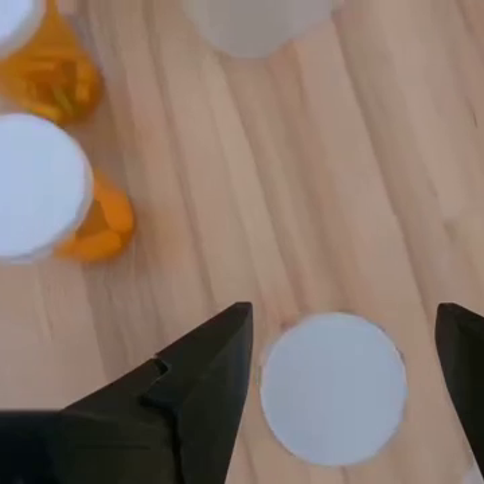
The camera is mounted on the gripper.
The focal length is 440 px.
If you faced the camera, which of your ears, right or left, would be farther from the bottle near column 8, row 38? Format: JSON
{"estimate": "left"}
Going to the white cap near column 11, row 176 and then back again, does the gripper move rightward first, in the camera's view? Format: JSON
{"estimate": "no"}
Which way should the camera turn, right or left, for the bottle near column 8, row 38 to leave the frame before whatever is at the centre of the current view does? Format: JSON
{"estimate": "right"}
